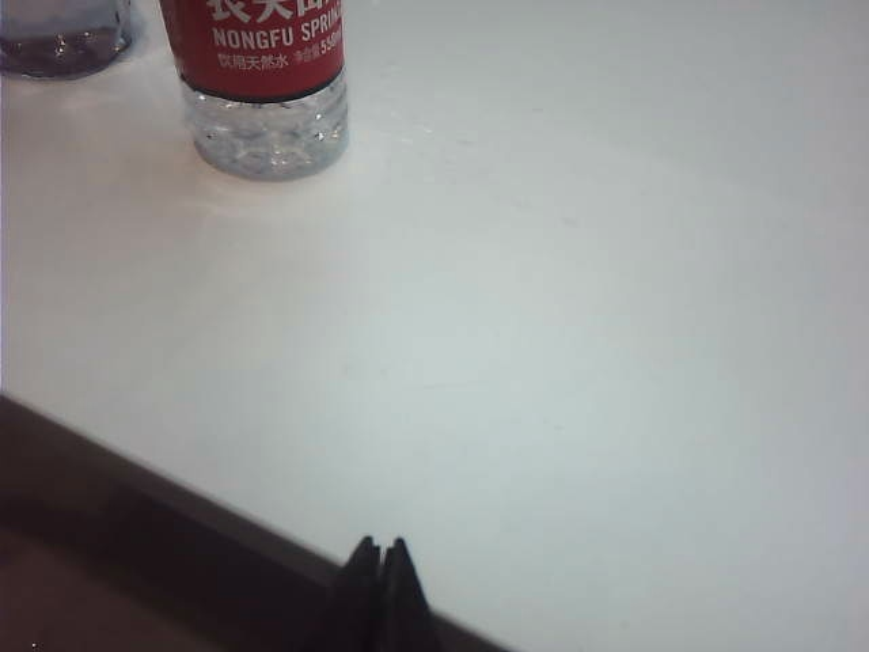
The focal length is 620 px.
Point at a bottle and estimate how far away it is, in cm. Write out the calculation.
Location: (261, 61)
Opposite edges: (182, 90), (345, 90)
Size in the image = 345 - 182 = 163 px
Actual size ~ 6.0 cm
Distance from the camera = focal length * actual size / size in the image = 620 * 6.0 / 163 = 22.8 cm
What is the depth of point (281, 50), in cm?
21.0
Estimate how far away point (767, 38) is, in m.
0.37
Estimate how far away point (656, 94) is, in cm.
32.0
